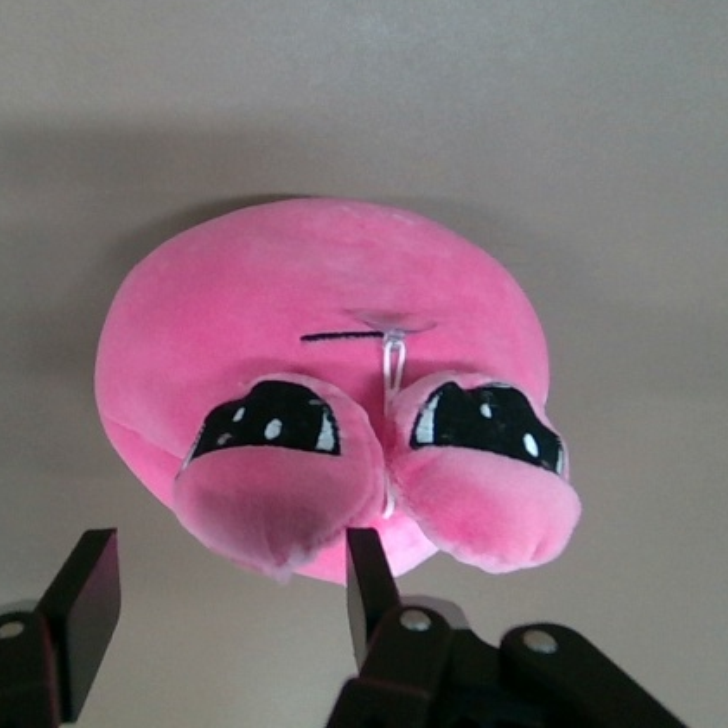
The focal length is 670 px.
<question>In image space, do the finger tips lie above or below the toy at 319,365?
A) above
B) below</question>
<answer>B</answer>
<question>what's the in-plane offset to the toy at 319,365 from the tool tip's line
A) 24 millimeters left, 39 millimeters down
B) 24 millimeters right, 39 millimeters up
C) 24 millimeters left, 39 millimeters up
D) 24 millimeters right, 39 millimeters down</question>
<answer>B</answer>
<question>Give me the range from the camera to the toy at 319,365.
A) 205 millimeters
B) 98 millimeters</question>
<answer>A</answer>
